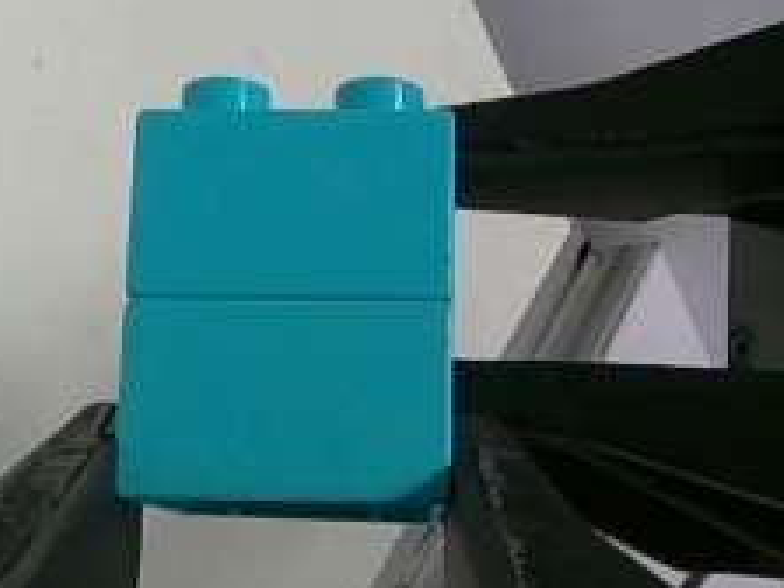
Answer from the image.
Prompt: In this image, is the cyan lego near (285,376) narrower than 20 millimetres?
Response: Nope.

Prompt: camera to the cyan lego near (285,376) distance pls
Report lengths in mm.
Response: 131 millimetres.

